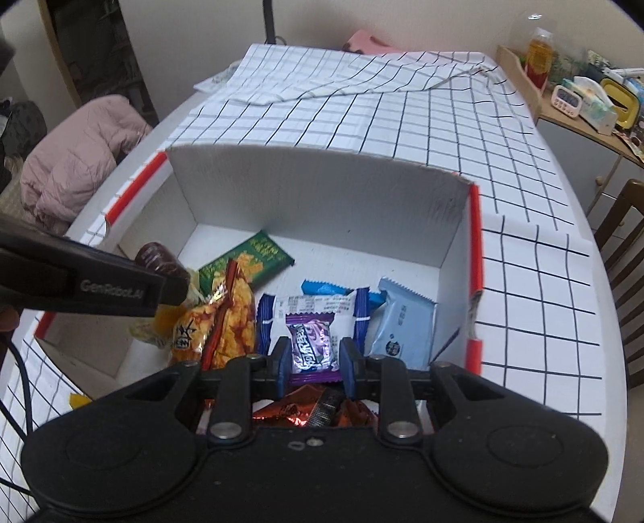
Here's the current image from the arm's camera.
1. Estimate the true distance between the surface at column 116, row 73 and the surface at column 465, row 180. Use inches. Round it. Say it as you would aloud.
one hundred forty-six inches
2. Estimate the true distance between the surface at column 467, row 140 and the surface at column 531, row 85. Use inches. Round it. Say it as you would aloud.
twelve inches
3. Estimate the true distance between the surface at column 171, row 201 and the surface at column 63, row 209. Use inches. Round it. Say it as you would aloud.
thirty inches
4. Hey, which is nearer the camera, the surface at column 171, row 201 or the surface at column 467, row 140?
the surface at column 171, row 201
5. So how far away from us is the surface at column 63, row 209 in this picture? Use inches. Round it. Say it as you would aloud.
twenty-six inches
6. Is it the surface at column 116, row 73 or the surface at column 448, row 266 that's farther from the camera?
the surface at column 116, row 73
